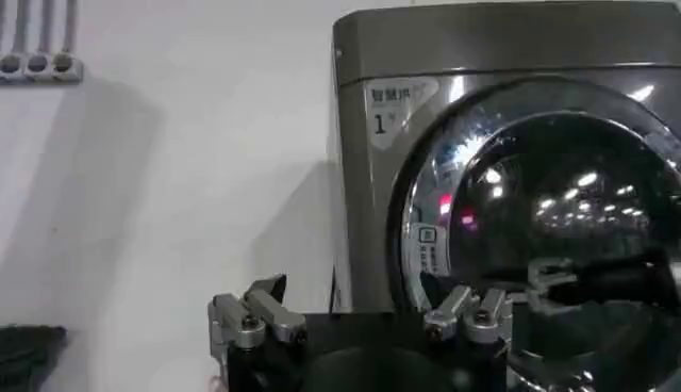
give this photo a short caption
robot gripper facing a front-loading washer

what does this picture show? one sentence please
a black and silver robot gripper is in front of a dark grey front-loading laundry machine with a round glass door, next to a plain white wall.

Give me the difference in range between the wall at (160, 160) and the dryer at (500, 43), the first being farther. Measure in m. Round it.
0.9

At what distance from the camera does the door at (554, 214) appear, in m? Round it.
0.7

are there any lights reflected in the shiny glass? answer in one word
yes

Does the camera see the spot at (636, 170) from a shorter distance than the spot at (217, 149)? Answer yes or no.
Yes.

